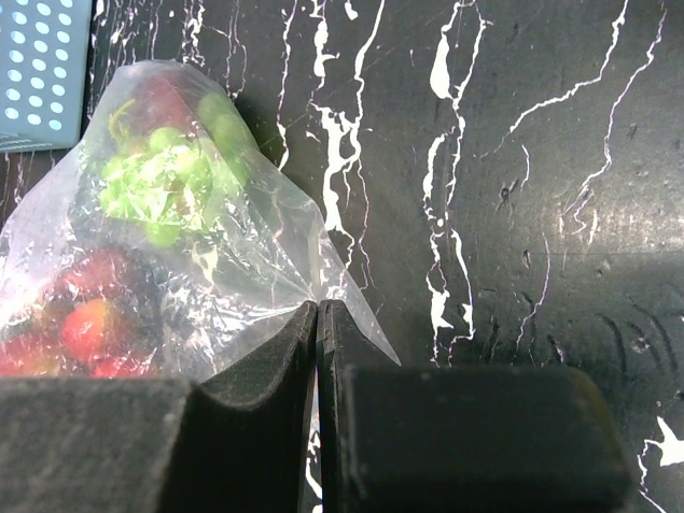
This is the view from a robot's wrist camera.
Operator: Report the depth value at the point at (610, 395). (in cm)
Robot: 13.9
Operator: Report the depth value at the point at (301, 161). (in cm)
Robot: 22.4
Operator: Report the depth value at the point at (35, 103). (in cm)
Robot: 34.5
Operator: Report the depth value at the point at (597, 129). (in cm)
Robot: 14.4
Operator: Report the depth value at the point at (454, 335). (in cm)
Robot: 17.1
